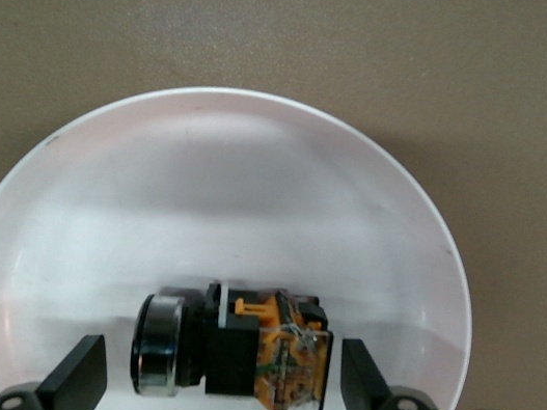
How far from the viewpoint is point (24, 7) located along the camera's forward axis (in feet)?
0.442

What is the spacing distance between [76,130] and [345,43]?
0.095 m

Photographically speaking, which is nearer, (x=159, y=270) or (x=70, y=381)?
(x=70, y=381)

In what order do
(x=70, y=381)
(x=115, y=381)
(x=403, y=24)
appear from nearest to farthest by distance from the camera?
(x=70, y=381) → (x=403, y=24) → (x=115, y=381)

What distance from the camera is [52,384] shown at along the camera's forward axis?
114 mm

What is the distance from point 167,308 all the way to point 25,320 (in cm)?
6.5

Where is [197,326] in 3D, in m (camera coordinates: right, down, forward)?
(-0.026, 0.042, 0.139)

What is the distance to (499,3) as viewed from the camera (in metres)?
0.139

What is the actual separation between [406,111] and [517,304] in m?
0.091

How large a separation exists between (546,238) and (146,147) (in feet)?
0.509

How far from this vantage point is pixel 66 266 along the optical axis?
0.154 metres

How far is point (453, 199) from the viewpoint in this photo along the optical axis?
0.507ft

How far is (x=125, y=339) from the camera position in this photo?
6.40 inches

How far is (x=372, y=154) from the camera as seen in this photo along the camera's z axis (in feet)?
0.429

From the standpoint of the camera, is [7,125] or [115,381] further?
[115,381]

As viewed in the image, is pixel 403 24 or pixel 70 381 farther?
pixel 403 24

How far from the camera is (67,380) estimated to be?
117mm

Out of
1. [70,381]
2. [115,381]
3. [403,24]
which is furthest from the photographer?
[115,381]

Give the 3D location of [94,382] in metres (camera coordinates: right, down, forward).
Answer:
(-0.063, 0.063, 0.138)

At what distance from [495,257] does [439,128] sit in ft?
0.185

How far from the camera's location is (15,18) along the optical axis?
0.444 ft

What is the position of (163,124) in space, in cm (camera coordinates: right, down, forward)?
(-3.8, -2.8, 13.8)

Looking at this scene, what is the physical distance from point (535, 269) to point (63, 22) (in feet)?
0.654
